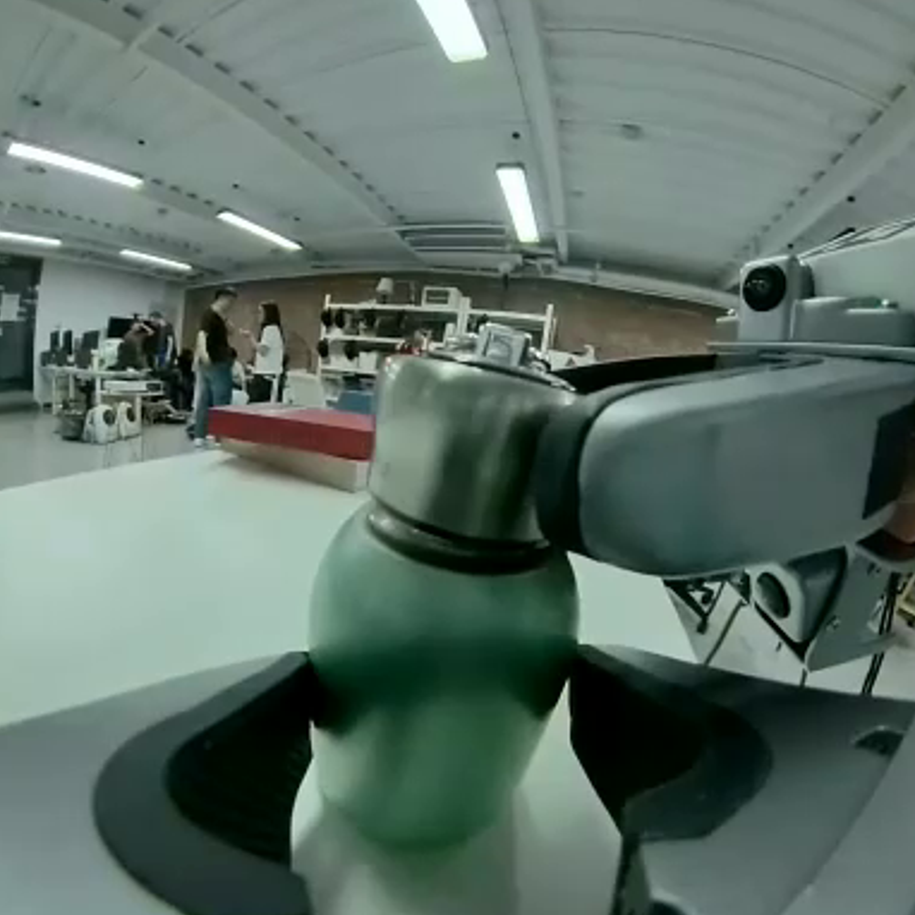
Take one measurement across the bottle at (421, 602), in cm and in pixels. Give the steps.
Actual span ~ 6.9 cm
Opposite edges: (312, 602), (576, 602)
Apparent span = 576 - 312 = 264 px
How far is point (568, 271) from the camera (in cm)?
372.7
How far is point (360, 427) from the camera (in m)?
0.416
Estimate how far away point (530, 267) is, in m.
3.849
